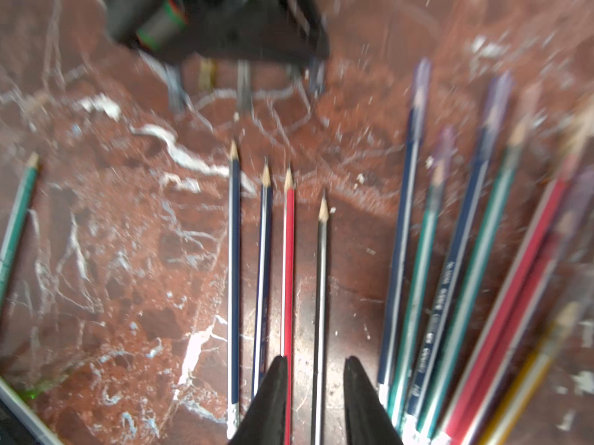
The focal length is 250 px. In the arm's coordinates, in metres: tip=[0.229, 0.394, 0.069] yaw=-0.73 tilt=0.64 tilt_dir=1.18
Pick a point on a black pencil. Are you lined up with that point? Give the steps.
Black pencil: pixel (322, 292)
Spot straight below the gripper: (339, 327)
Error right in the picture ~ -0.010 m
Error up in the picture ~ 0.019 m
Picture right, in the arm's axes = (cos(yaw), sin(yaw)) = (cos(-0.73), sin(-0.73)) = (0.745, -0.667)
Picture up, in the arm's axes = (-sin(yaw), cos(yaw)) = (0.667, 0.745)
Move = error right * picture right + error up * picture up = -0.010 * (0.745, -0.667) + 0.019 * (0.667, 0.745) = (0.005, 0.021) m
Goal = tip + move = (0.229, 0.394) + (0.005, 0.021) = (0.234, 0.415) m
Distance to move = sqrt(0.005**2 + 0.021**2) = 0.022 m
Lined up (within 0.02 m)? 0.022 >= 0.02, so no
